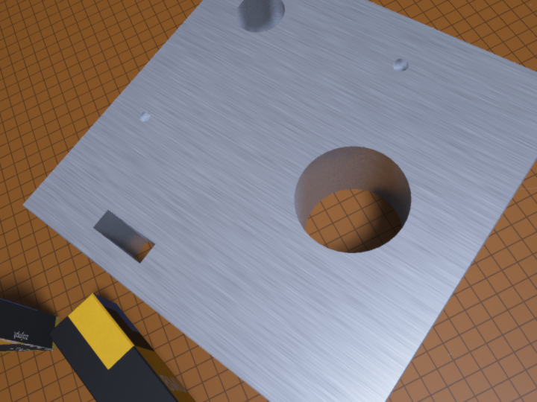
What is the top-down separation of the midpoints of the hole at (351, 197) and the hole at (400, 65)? Roughly 7.4 cm
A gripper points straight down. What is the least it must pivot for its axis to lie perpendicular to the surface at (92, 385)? Roughly 0°
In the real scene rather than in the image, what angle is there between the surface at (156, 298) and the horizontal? Roughly 0°
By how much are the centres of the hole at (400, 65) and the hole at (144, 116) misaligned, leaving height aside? Roughly 13.2 cm
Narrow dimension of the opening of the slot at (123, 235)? Roughly 1.1 cm
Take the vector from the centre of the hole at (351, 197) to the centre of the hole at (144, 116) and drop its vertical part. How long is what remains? Roughly 11.6 cm
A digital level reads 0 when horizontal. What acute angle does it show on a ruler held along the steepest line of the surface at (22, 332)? Roughly 90°
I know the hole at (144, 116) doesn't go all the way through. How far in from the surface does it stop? Roughly 0.5 cm
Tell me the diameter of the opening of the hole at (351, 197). Roughly 5.2 cm
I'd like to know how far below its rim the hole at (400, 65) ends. Roughly 0.8 cm
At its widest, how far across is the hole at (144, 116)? Roughly 0.6 cm
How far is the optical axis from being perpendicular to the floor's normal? Roughly 66°
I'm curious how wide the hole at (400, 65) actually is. Roughly 0.8 cm
